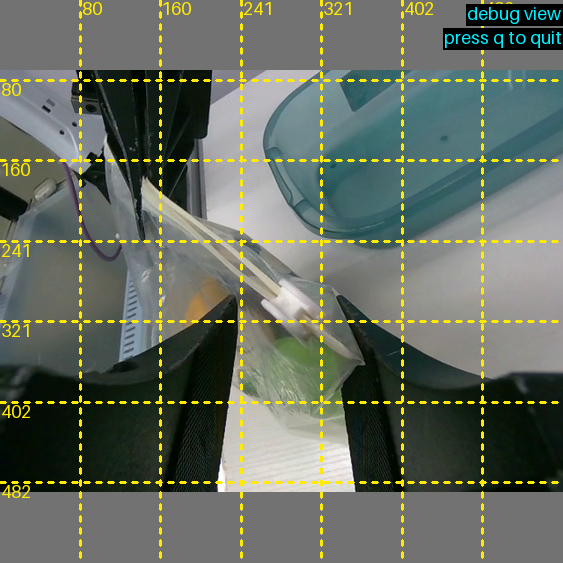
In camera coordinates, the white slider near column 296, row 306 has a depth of 0.114 metres.
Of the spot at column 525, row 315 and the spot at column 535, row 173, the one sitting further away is the spot at column 535, row 173.
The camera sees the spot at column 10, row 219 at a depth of 0.893 metres.
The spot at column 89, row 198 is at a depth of 0.742 metres.
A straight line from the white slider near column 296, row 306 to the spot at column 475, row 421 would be 0.074 metres long.
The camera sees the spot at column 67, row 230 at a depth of 0.729 metres.
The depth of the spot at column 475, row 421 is 0.044 metres.
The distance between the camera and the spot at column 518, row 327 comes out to 0.279 metres.
